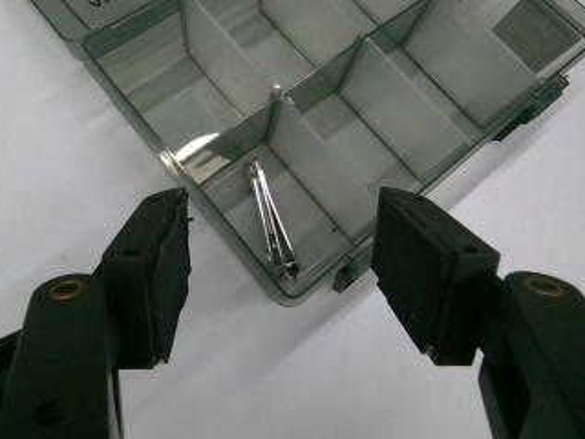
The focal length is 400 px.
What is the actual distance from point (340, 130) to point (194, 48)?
0.267 ft

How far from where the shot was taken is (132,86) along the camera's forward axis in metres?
0.185

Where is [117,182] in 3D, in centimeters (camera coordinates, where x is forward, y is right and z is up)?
(17.4, -8.0, 1.7)

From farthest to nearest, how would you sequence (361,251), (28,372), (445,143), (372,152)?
(372,152), (445,143), (361,251), (28,372)

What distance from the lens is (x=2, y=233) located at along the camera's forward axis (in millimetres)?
159

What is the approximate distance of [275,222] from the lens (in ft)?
0.598

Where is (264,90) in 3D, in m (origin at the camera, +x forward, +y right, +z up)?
(0.159, -0.012, 0.052)

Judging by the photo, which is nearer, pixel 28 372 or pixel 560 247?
pixel 28 372

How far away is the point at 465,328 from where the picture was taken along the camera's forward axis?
0.081 m

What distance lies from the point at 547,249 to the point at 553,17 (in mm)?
112

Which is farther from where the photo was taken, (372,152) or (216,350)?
(372,152)

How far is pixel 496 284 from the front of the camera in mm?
78

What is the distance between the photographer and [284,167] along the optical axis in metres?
0.190

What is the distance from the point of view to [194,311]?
6.50 inches

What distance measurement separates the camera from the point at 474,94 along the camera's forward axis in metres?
0.206

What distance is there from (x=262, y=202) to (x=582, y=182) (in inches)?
6.68

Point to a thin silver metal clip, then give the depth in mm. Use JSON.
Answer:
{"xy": [275, 220], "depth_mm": 182}

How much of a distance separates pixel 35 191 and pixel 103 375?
14.9 cm
